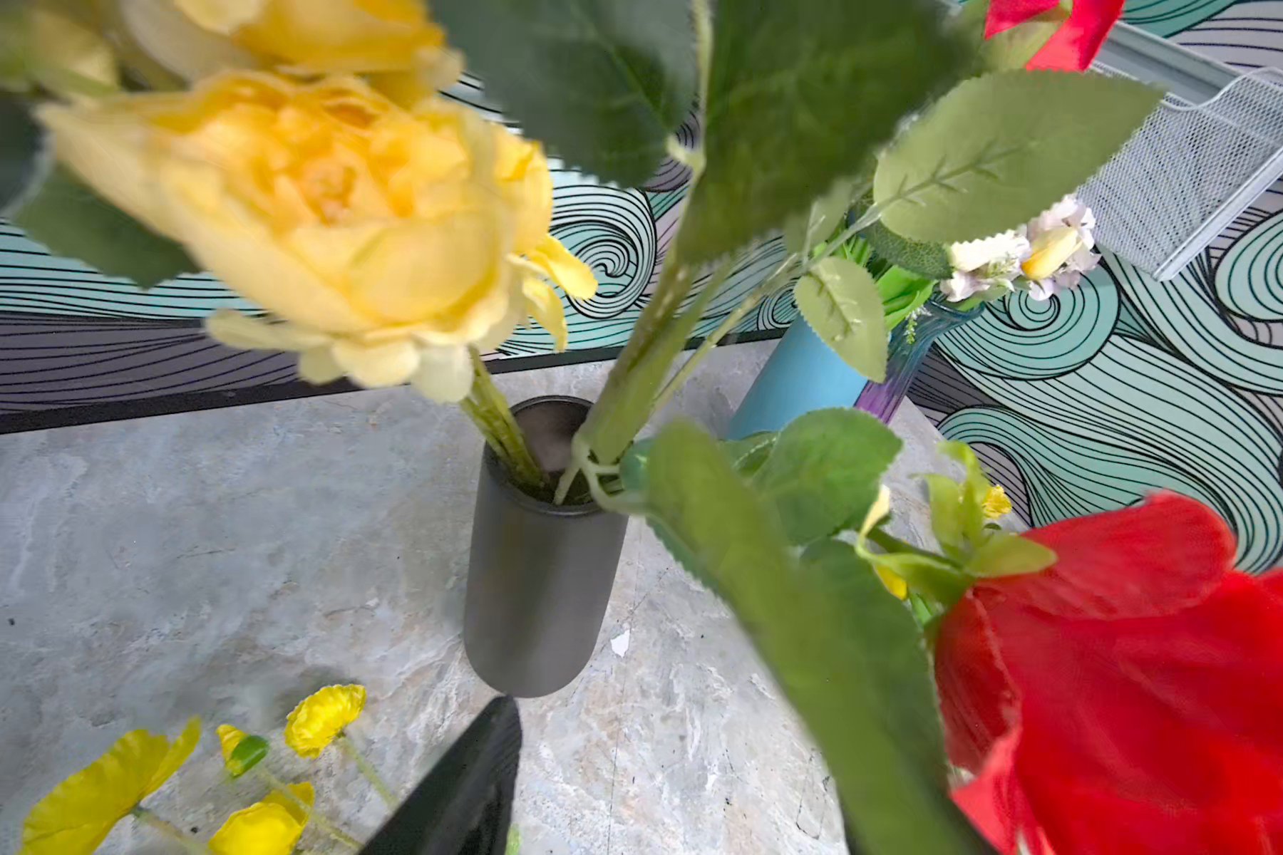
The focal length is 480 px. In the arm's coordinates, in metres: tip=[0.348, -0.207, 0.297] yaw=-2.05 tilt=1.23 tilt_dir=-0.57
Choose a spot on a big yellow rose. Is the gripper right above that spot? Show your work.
Big yellow rose: at (363, 211)
Where the gripper would land: (557, 849)
Error right in the image ≈ -0.066 m
Error up in the image ≈ 0.046 m
Image right, in the arm's axes = (cos(yaw), sin(yaw)) = (cos(-2.05), sin(-2.05)) = (-0.461, -0.887)
Image up, in the arm's axes = (-sin(yaw), cos(yaw)) = (0.887, -0.461)
Move = error right * image right + error up * image up = -0.066 * (-0.461, -0.887) + 0.046 * (0.887, -0.461) = (0.071, 0.037) m
New position = tip + move = (0.348, -0.207) + (0.071, 0.037) = (0.419, -0.170) m
Length of the move = sqrt(0.071^2 + 0.037^2) = 0.080 m
Lined up (within 0.02 m)? 0.080 >= 0.02, so no
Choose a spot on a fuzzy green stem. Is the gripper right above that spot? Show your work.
Fuzzy green stem: at (344, 743)
Where the gripper would land: (557, 849)
Error right in the image ≈ -0.142 m
Error up in the image ≈ 0.045 m
Image right, in the arm's axes = (cos(yaw), sin(yaw)) = (cos(-2.05), sin(-2.05)) = (-0.461, -0.887)
Image up, in the arm's axes = (-sin(yaw), cos(yaw)) = (0.887, -0.461)
Move = error right * image right + error up * image up = -0.142 * (-0.461, -0.887) + 0.045 * (0.887, -0.461) = (0.105, 0.105) m
New position = tip + move = (0.348, -0.207) + (0.105, 0.105) = (0.453, -0.102) m
Length of the move = sqrt(0.105^2 + 0.105^2) = 0.148 m
Lined up (within 0.02 m)? 0.148 >= 0.02, so no
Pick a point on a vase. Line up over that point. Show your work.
Vase: at (544, 550)
Where the gripper would land: (557, 849)
Error right in the image ≈ -0.036 m
Error up in the image ≈ 0.085 m
Image right, in the arm's axes = (cos(yaw), sin(yaw)) = (cos(-2.05), sin(-2.05)) = (-0.461, -0.887)
Image up, in the arm's axes = (-sin(yaw), cos(yaw)) = (0.887, -0.461)
Move = error right * image right + error up * image up = -0.036 * (-0.461, -0.887) + 0.085 * (0.887, -0.461) = (0.092, -0.007) m
New position = tip + move = (0.348, -0.207) + (0.092, -0.007) = (0.440, -0.214) m
Length of the move = sqrt(0.092^2 + (-0.007)^2) = 0.092 m
Already lined up (within 0.02 m)? 0.092 >= 0.02, so no
